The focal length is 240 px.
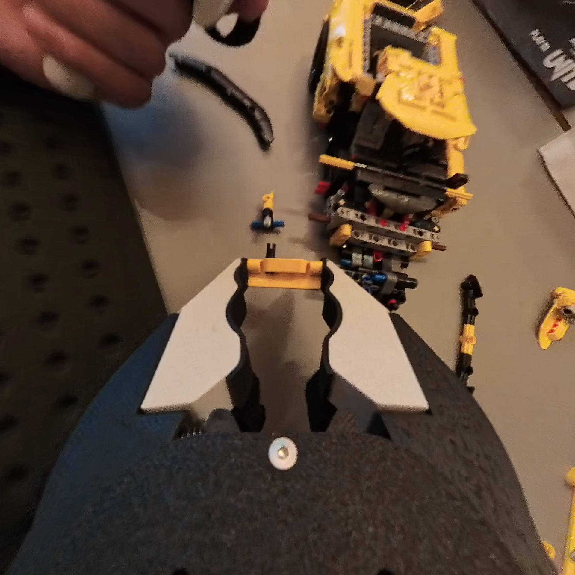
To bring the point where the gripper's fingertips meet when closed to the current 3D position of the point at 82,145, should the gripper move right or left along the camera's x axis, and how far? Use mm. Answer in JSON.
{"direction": "left", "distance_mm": 126}

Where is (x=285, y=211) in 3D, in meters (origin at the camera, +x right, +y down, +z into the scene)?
(-0.001, -0.061, 0.192)

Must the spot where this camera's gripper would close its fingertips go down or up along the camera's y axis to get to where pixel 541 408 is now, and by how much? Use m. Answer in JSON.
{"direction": "down", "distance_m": 0.114}

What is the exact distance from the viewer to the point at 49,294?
124 millimetres

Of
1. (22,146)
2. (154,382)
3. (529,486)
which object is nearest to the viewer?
(154,382)

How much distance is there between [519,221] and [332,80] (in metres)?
0.23

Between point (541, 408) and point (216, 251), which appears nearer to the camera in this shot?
point (216, 251)

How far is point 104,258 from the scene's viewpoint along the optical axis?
5.33 inches

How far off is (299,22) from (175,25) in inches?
8.11

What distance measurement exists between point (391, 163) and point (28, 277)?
22.7 cm

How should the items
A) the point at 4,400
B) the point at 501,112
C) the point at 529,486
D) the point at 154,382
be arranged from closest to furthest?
the point at 154,382, the point at 4,400, the point at 529,486, the point at 501,112

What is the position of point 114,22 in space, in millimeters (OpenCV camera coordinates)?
(-80, -122, 111)

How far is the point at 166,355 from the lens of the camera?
0.248ft

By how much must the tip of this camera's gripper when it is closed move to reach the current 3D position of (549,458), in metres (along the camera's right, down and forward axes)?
(0.204, 0.148, 0.035)

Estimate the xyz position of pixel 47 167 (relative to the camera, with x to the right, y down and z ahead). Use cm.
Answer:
(-13.9, -6.9, 14.0)

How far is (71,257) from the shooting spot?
0.430 ft

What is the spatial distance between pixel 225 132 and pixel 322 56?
103 mm

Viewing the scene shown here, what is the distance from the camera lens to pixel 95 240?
0.448 ft

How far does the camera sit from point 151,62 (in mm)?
127

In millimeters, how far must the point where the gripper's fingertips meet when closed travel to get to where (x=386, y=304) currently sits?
81

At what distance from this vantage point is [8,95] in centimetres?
14.5

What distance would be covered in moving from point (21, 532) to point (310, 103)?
0.33 m

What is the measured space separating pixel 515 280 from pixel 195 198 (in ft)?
0.96

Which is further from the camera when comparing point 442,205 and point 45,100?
point 442,205

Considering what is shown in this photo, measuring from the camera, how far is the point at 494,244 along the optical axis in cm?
23.2

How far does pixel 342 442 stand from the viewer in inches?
2.02

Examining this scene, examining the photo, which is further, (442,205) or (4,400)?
(442,205)
